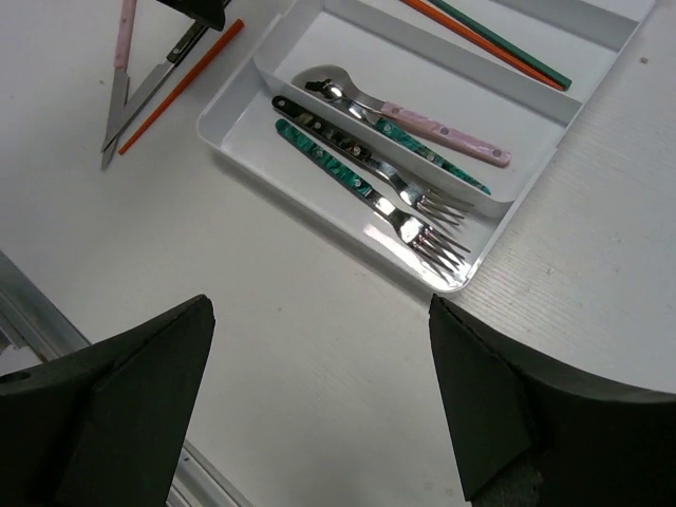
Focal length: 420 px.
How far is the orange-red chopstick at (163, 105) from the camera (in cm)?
43.6
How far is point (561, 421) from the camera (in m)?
0.062
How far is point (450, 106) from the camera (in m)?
0.359
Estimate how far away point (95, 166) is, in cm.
43.1
